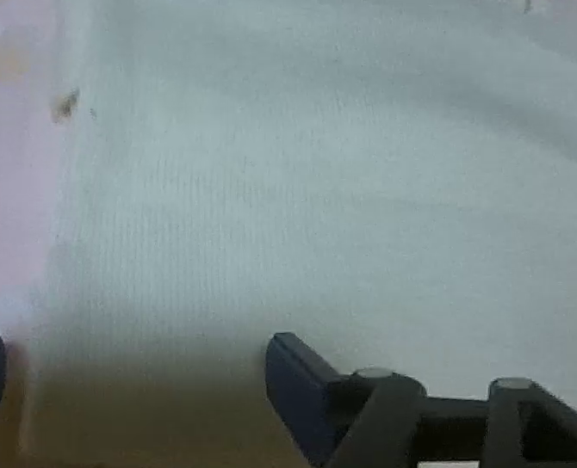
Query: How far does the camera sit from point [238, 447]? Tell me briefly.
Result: Point [238, 447] has a depth from the camera of 17.0 centimeters.
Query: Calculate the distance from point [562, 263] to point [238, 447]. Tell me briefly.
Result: A string stretched from point [562, 263] to point [238, 447] would measure 16.5 centimeters.
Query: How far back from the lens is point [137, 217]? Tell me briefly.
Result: From the lens, point [137, 217] is about 19.4 centimeters away.
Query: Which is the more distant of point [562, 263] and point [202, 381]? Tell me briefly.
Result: Given point [562, 263] and point [202, 381], the farther one from the lens is point [562, 263].
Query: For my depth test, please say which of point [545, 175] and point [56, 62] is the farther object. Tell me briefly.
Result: As for point [545, 175] and point [56, 62], the farther away is point [545, 175].
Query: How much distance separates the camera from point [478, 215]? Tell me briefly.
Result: Point [478, 215] sits 25.3 centimeters from the camera.
